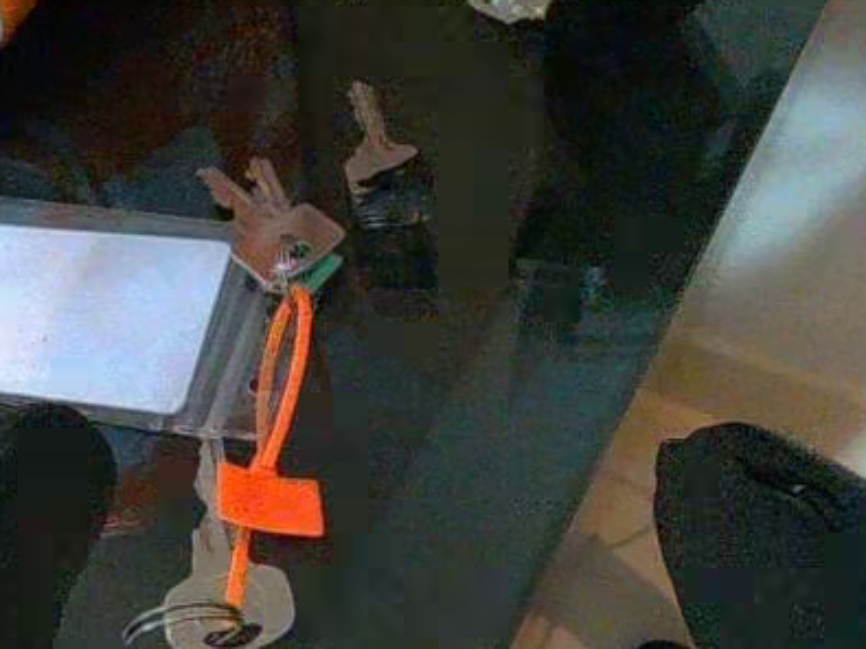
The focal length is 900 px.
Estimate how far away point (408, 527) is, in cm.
20.2
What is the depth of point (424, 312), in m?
0.224
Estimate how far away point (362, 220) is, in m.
0.234
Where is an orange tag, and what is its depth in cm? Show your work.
Pixel: (257, 501)
Opposite edges: (218, 491), (321, 513)
Size in the image = sqrt((321 - 218)^2 + (513 - 491)^2) = 105 px
Real size ≈ 2.3 cm
Depth = focal length * real size / size in the image = 900 * 2.3 / 105 = 19.7 cm
